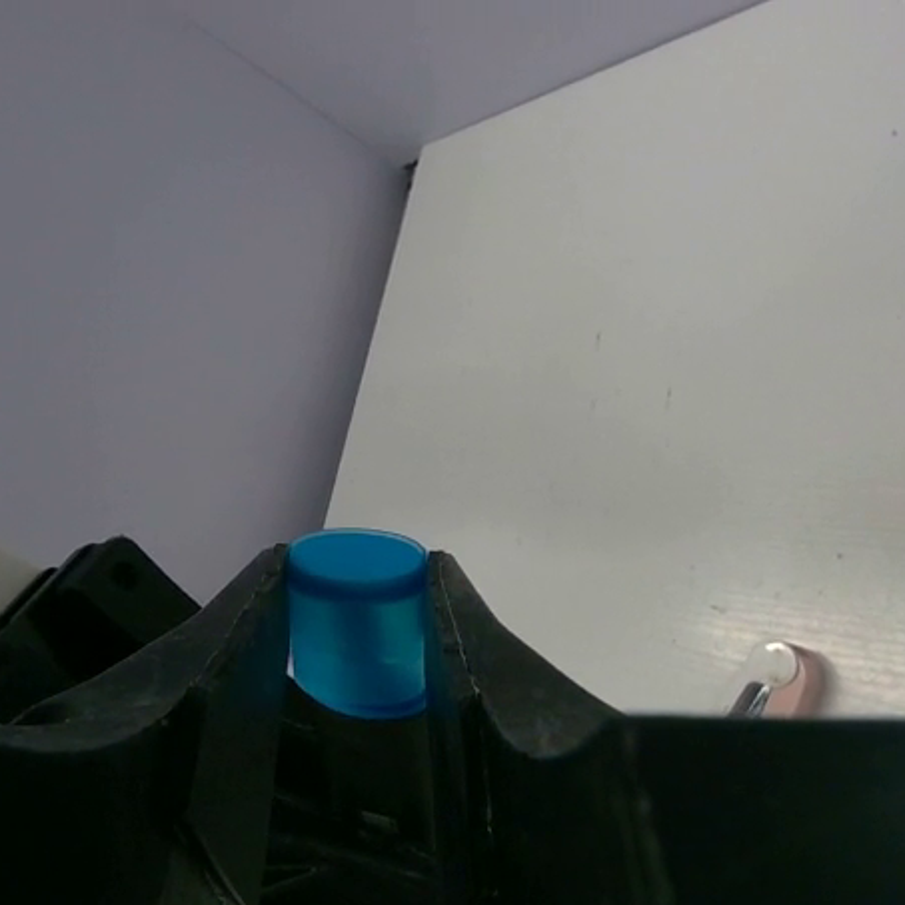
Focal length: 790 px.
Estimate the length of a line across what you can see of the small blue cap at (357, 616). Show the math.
Actual size ≈ 3.6 cm
Edge pixels: (357, 530), (357, 716)
Size in pixels = 716 - 530 = 186 px
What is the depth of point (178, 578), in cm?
76.9
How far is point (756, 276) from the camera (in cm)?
52.1
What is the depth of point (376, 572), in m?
0.14
